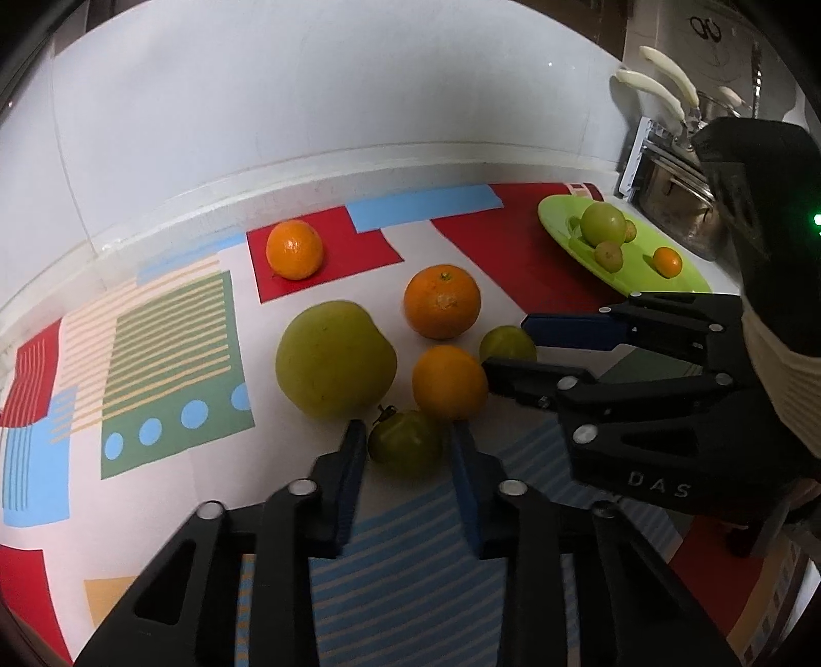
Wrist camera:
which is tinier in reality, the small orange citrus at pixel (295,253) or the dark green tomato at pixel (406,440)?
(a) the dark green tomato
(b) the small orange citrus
a
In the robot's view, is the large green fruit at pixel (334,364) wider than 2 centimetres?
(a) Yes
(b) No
a
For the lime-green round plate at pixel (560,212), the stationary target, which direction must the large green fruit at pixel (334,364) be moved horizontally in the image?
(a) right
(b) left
a
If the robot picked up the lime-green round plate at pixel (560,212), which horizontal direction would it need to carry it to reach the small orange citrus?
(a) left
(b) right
a
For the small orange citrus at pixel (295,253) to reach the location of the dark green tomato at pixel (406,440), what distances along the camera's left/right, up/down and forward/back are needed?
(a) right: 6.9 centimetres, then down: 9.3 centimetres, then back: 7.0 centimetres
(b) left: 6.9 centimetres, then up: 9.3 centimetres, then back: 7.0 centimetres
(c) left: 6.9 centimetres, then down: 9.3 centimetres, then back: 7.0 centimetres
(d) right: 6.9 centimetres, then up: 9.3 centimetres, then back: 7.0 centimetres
a
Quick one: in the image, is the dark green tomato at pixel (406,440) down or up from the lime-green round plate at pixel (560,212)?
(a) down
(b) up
a
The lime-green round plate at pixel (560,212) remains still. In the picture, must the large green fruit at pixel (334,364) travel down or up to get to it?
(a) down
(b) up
b
